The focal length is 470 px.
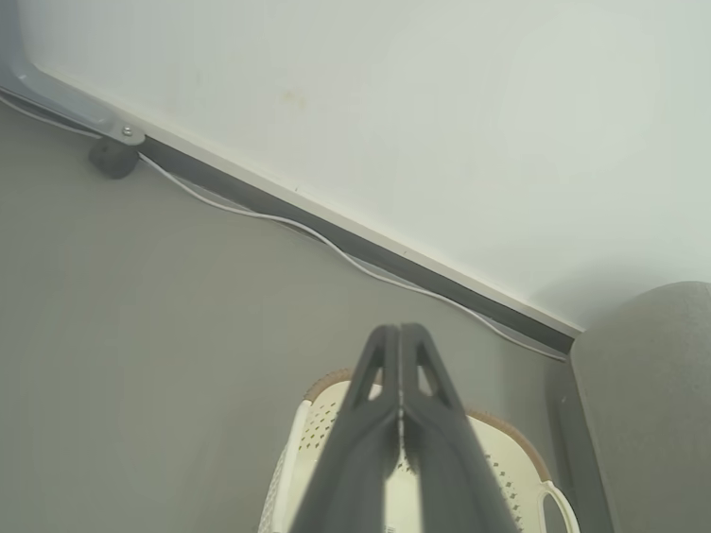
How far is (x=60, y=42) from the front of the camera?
651 mm

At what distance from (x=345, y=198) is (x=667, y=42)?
479mm

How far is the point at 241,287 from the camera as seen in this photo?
2.176 feet

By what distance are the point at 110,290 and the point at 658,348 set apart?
67.9 centimetres

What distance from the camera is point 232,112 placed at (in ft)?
2.23

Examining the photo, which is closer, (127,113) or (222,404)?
(222,404)

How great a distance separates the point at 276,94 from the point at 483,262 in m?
0.42

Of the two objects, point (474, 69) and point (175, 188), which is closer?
point (474, 69)

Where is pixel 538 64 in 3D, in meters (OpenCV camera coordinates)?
(0.224, -0.249, 0.550)

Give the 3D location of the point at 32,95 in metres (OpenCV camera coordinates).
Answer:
(-0.419, -0.223, 0.639)

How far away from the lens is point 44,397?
0.48m

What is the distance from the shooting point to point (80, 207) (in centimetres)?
64.2

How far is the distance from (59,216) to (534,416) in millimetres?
739

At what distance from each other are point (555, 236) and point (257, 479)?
55.3 centimetres

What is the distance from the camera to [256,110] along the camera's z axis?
2.196 ft

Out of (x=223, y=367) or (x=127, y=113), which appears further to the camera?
(x=127, y=113)

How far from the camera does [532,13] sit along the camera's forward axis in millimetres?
512

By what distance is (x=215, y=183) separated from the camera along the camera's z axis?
0.76 meters

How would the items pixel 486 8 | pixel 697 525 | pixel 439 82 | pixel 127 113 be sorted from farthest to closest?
1. pixel 127 113
2. pixel 439 82
3. pixel 486 8
4. pixel 697 525

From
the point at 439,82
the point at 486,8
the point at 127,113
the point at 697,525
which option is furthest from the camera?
the point at 127,113

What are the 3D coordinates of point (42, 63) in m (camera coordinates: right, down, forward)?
(-0.434, -0.282, 0.679)

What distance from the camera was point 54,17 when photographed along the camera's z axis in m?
0.63

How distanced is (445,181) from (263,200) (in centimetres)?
29.3
